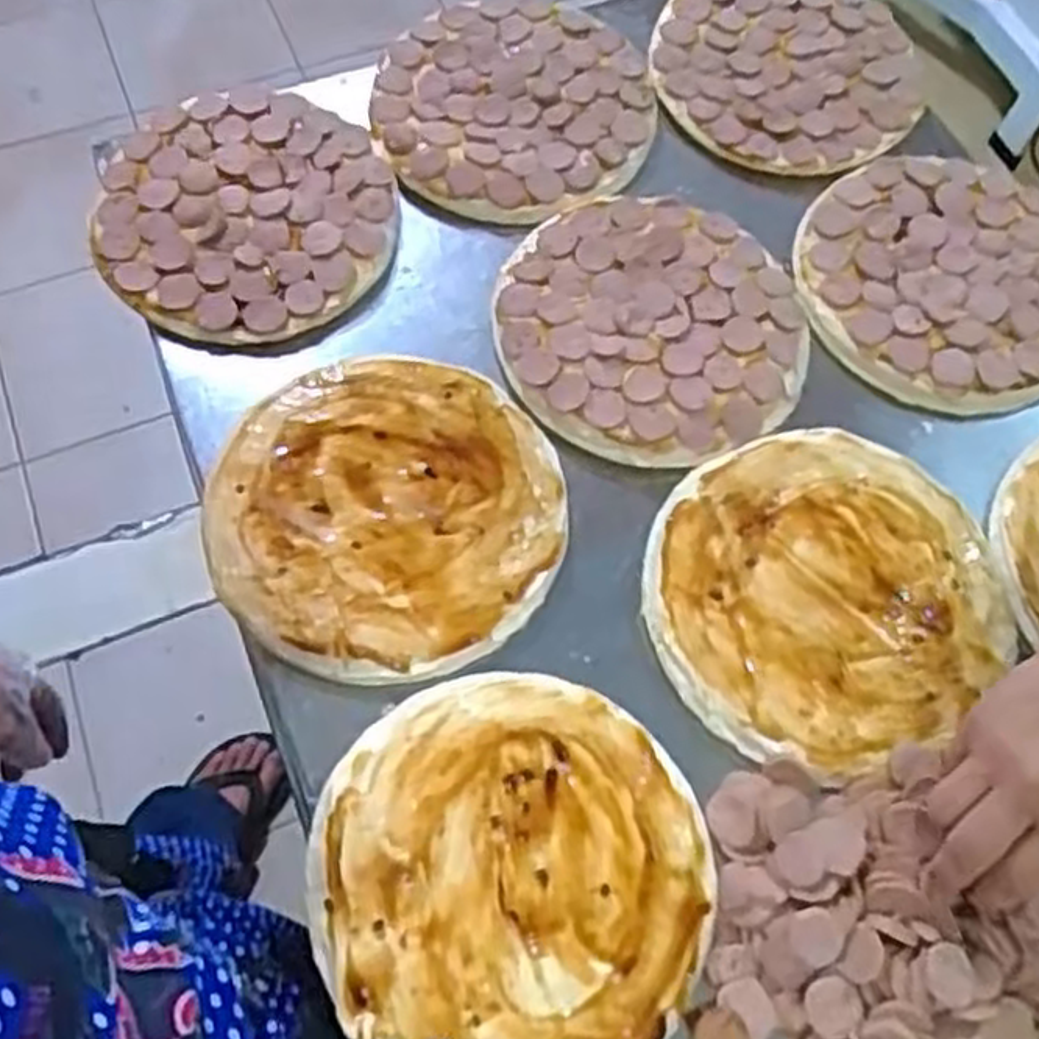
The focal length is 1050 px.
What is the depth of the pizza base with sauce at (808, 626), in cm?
61.0
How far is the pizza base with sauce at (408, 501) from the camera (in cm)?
61.1
